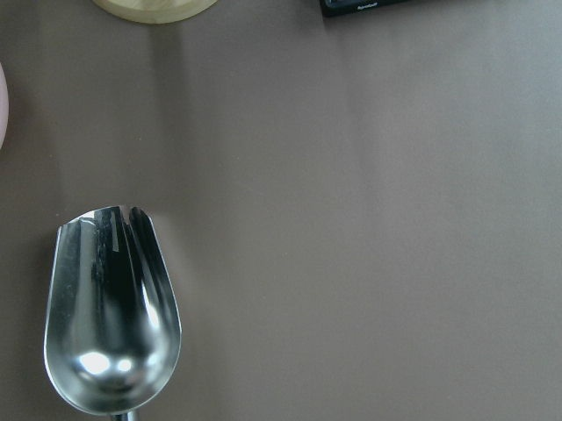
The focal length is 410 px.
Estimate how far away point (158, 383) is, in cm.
28.7
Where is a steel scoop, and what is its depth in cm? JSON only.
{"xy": [110, 316], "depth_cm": 30.4}
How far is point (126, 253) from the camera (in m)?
0.31
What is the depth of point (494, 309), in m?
0.34
